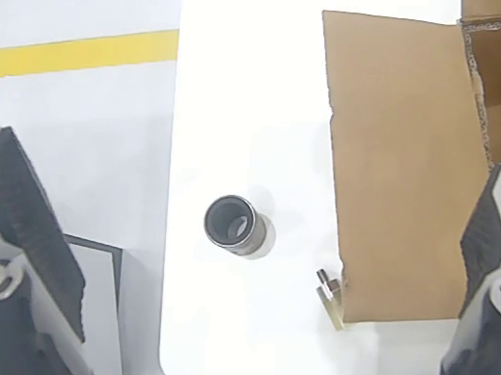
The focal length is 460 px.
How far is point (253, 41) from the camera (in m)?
0.588
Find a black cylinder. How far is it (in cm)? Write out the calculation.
Location: (236, 225)
Edge pixels: (222, 247), (255, 209)
Apparent size = √((255 - 222)² + (247 - 209)²) = 50 px
Physical size ≈ 4.7 cm
Distance from the camera = focal length × physical size / apparent size = 460 × 4.7 / 50 = 43.2 cm
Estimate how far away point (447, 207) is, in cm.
32.4
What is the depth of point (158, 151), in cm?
121.6
